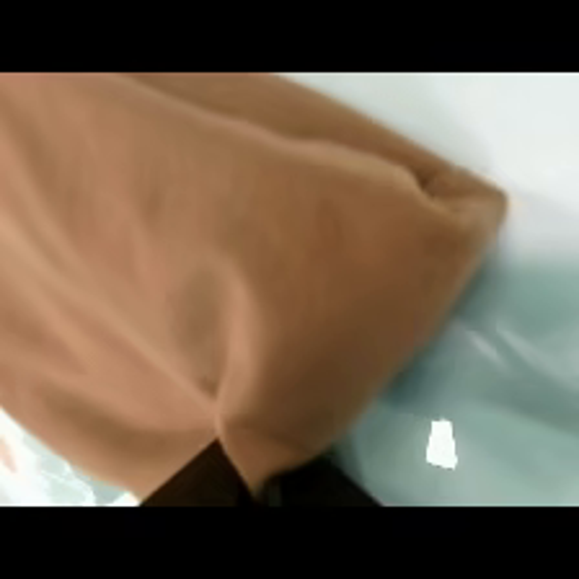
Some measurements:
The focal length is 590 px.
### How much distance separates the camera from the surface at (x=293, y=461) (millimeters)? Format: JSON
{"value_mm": 157}

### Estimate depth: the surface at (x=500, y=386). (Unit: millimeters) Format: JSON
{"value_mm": 147}

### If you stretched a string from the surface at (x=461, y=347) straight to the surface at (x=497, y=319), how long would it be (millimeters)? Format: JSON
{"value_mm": 13}

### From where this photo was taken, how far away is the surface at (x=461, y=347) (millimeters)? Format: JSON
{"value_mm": 150}

